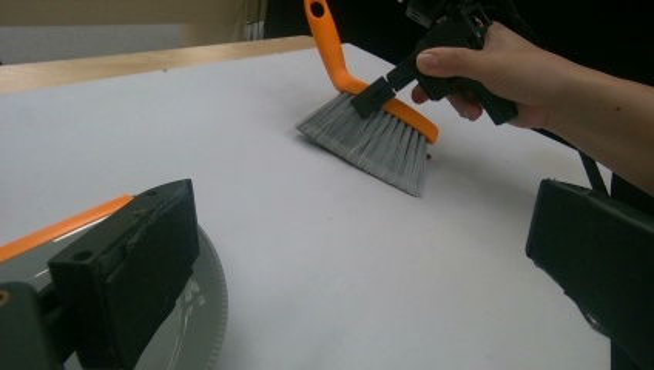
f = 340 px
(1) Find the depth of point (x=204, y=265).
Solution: 7 inches or so.
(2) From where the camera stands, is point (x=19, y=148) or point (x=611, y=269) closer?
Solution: Should be point (x=611, y=269).
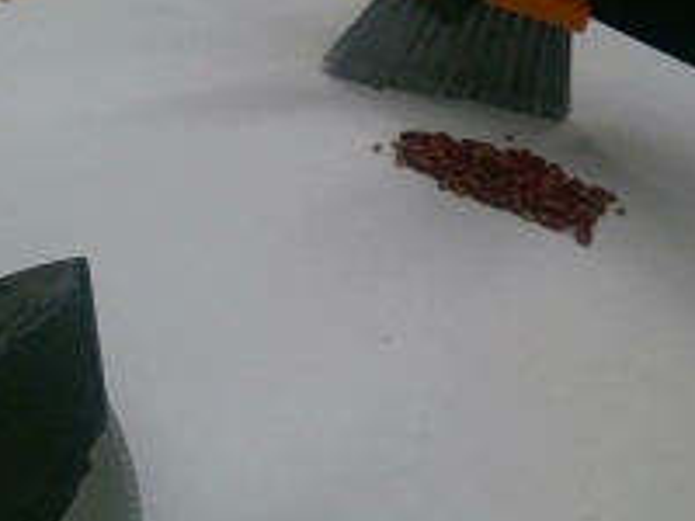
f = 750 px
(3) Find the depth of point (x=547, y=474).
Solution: 9 inches or so.
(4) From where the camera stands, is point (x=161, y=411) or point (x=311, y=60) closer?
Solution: Should be point (x=161, y=411).
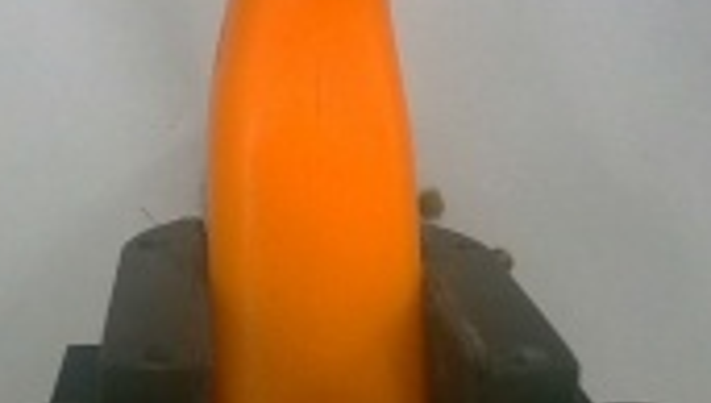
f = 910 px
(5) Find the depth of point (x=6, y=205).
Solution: 6 inches or so.
